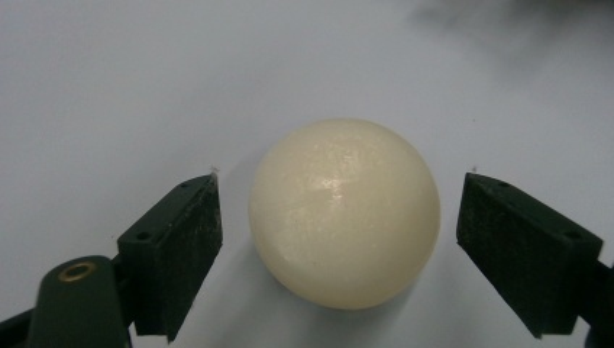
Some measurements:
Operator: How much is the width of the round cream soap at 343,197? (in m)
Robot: Best guess: 0.062 m.
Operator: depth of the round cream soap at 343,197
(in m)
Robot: The round cream soap at 343,197 sits about 0.102 m away.
